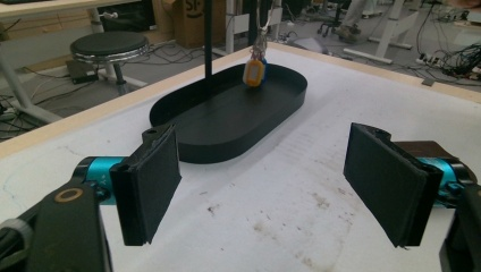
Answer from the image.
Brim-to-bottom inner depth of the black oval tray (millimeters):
27 mm
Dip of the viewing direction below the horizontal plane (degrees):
37°
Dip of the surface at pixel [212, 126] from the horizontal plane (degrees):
1°
